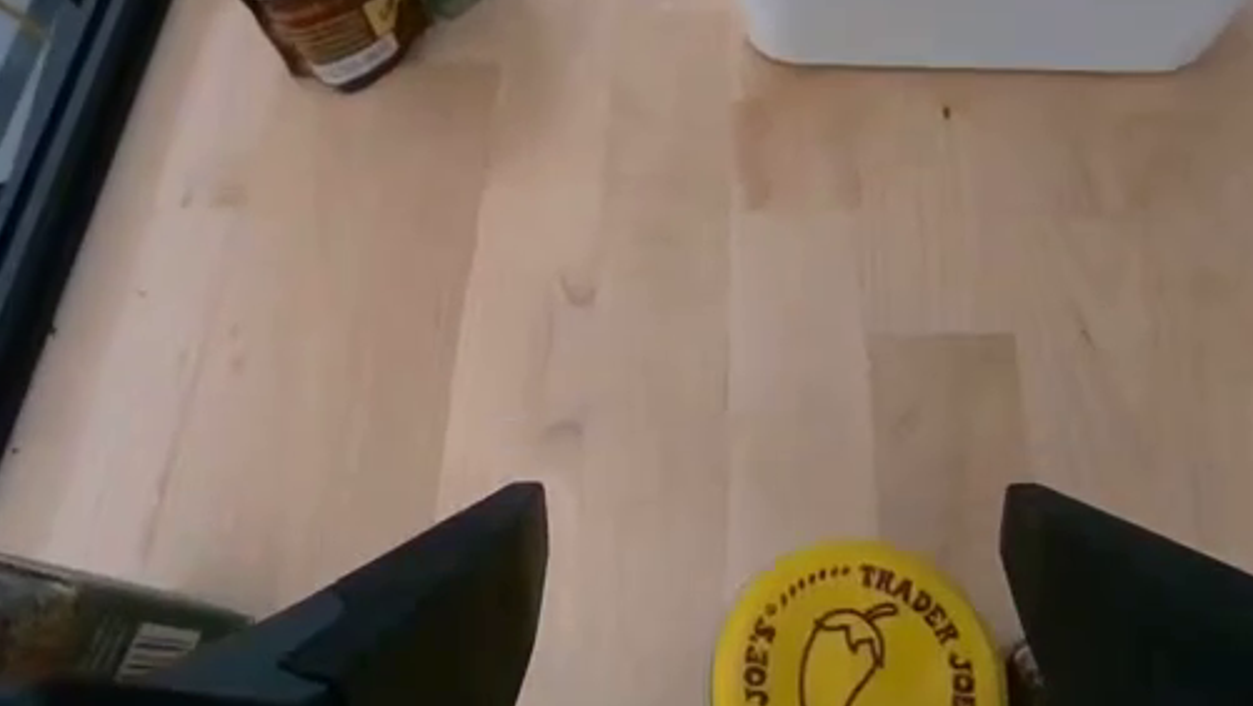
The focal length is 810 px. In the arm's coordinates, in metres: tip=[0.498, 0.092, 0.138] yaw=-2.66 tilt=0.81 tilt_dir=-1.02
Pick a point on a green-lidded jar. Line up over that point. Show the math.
Green-lidded jar: pixel (3, 617)
Going straight down, the gripper lands at: (777, 584)
Gap right in the image ≈ -0.158 m
Gap up in the image ≈ 0.000 m
Image right, in the arm's axes = (cos(yaw), sin(yaw)) = (cos(-2.66), sin(-2.66)) = (-0.886, -0.463)
Image up, in the arm's axes = (-sin(yaw), cos(yaw)) = (0.463, -0.886)
Move = gap right * image right + gap up * image up = -0.158 * (-0.886, -0.463) + 0.000 * (0.463, -0.886) = (0.140, 0.073) m
New position = tip + move = (0.498, 0.092) + (0.140, 0.073) = (0.638, 0.165) m
Distance to move = sqrt(0.140^2 + 0.073^2) = 0.158 m
Lined up to begin with (within 0.02 m)? 0.158 >= 0.02, so no
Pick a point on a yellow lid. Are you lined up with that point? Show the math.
Yellow lid: pixel (859, 689)
Going straight down, the gripper lands at: (777, 584)
Gap right in the image ≈ 0.013 m
Gap up in the image ≈ -0.017 m
Image right, in the arm's axes = (cos(yaw), sin(yaw)) = (cos(-2.66), sin(-2.66)) = (-0.886, -0.463)
Image up, in the arm's axes = (-sin(yaw), cos(yaw)) = (0.463, -0.886)
Move = gap right * image right + gap up * image up = 0.013 * (-0.886, -0.463) + (-0.017) * (0.463, -0.886) = (-0.019, 0.009) m
New position = tip + move = (0.498, 0.092) + (-0.019, 0.009) = (0.479, 0.101) m
Distance to move = sqrt((-0.019)^2 + 0.009^2) = 0.021 m
Lined up (within 0.02 m)? 0.021 >= 0.02, so no
